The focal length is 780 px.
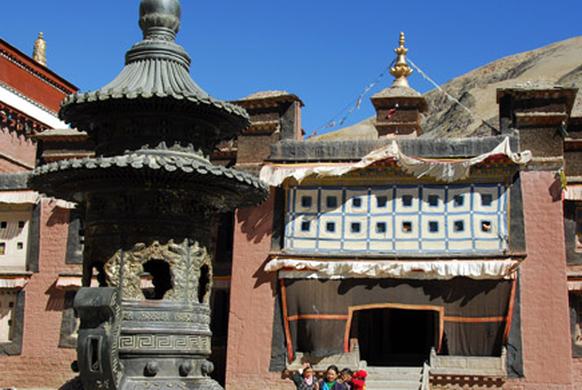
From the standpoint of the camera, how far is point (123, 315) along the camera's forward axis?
6751mm

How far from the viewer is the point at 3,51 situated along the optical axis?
31741mm

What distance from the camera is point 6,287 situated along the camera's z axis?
22.6 m

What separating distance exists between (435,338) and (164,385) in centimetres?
1395

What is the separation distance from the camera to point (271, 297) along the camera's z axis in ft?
65.8

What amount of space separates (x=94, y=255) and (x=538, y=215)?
1410cm

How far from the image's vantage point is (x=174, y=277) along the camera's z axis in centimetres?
711

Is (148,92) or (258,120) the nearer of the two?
(148,92)

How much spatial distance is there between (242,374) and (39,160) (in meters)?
10.9

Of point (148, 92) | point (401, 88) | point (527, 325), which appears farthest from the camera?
point (401, 88)

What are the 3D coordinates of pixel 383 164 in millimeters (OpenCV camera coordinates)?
(2365, -765, 19872)

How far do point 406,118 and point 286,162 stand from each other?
6.42 metres

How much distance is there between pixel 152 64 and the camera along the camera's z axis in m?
7.84

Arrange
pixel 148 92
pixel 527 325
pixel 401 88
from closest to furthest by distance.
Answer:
pixel 148 92
pixel 527 325
pixel 401 88

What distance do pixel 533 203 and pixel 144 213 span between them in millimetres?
13939

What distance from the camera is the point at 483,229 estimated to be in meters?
19.3

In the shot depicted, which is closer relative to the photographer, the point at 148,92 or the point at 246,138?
the point at 148,92

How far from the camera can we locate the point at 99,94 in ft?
23.9

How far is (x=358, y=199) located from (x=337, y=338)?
11.8 feet

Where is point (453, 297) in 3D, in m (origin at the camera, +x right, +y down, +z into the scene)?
(4.00, 2.52, 19.05)

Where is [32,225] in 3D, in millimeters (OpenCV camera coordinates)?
(-7503, 881, 23103)

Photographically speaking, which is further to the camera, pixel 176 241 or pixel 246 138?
pixel 246 138

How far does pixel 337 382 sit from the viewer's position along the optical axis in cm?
1111
